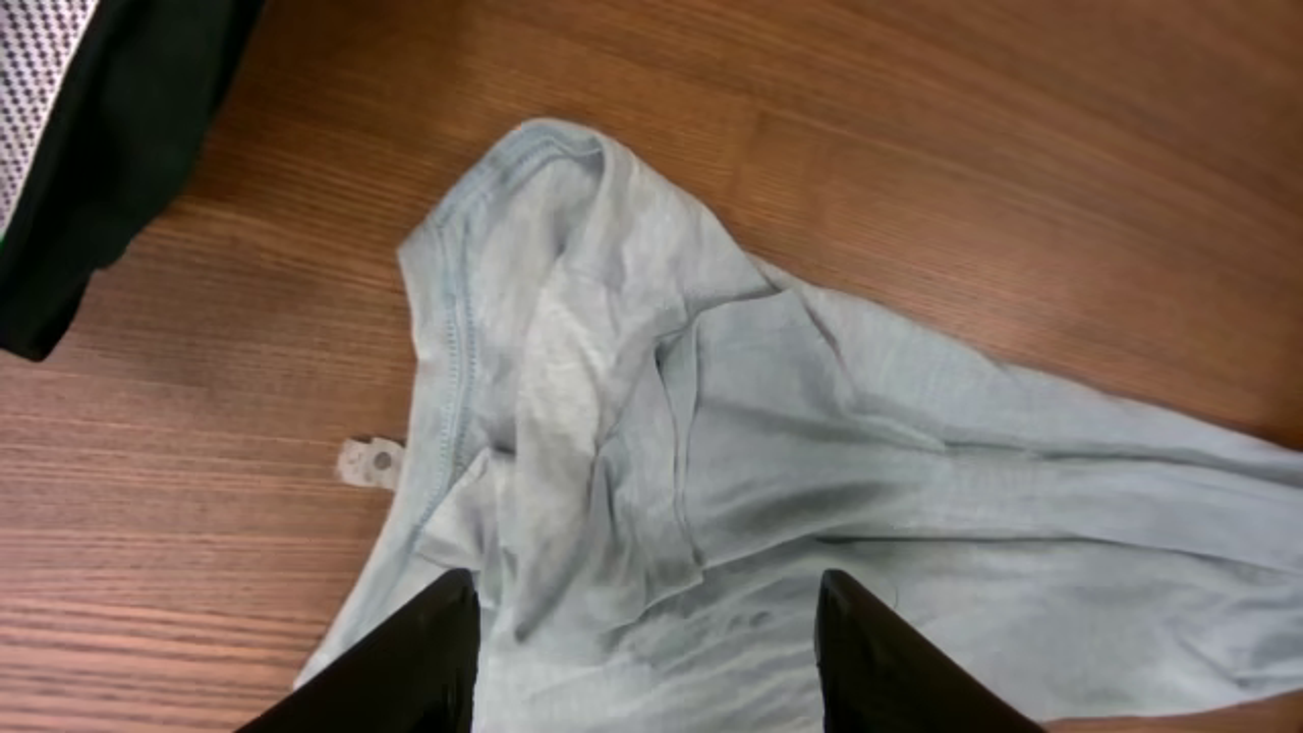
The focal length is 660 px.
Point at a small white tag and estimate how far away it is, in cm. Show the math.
Position in the image: (369, 467)
Opposite edges: (339, 458), (400, 465)
Apparent size = √((400 − 339)² + (465 − 458)²) = 61 px
Physical size ≈ 2.1 cm
Depth = focal length × physical size ÷ apparent size = 660 × 2.1 ÷ 61 = 22.7 cm
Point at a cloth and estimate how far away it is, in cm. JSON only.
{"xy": [703, 434], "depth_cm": 27.5}
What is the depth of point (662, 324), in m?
0.261
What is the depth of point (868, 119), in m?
0.274
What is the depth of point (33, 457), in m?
0.204
